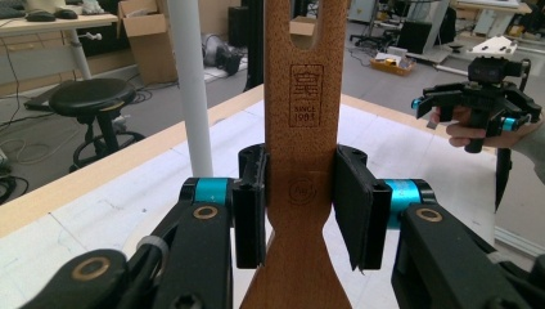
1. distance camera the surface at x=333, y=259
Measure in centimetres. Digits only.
34.2
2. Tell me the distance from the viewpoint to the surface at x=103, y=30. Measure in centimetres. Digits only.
230.2
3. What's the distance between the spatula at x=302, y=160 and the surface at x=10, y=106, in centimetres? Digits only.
251.2
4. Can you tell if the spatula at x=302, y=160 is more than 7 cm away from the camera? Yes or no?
Yes.
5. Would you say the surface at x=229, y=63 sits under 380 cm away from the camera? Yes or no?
Yes.
